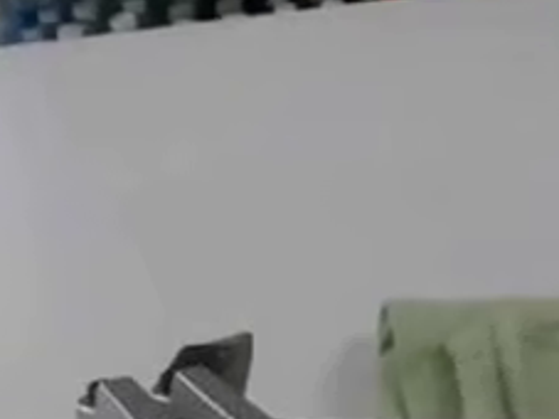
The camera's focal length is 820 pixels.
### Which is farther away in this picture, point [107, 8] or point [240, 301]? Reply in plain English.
It would be point [107, 8].

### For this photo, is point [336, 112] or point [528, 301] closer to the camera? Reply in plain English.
Point [528, 301] is closest.

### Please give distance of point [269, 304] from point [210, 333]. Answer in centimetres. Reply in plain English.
That's roughly 3 centimetres.

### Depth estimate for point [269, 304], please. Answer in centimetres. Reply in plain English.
It's about 34 centimetres away.

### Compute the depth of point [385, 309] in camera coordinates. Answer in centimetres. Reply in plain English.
It's about 33 centimetres away.

